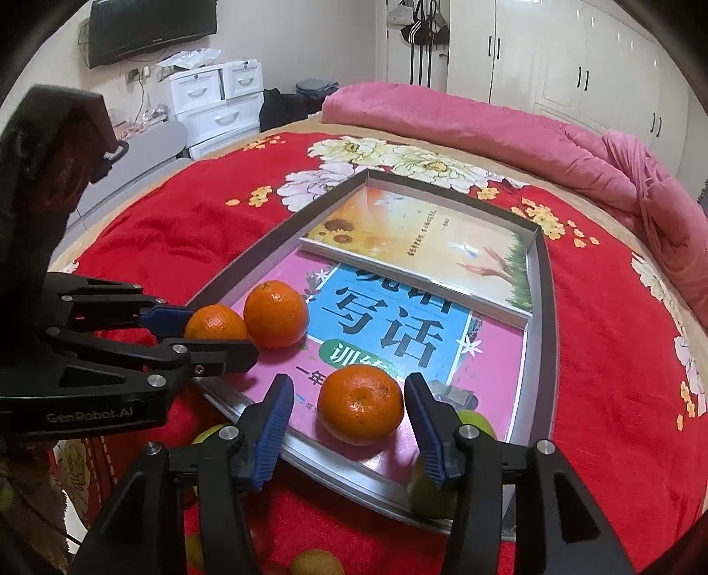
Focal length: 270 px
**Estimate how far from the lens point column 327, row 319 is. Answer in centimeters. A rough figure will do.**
19 cm

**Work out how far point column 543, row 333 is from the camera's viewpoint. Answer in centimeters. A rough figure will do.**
16 cm

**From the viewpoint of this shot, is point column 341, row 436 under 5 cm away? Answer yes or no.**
no

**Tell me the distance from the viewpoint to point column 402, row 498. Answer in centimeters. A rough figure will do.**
11 cm

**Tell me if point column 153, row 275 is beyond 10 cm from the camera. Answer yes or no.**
yes

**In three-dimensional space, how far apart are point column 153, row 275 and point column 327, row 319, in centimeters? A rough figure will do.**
19 cm

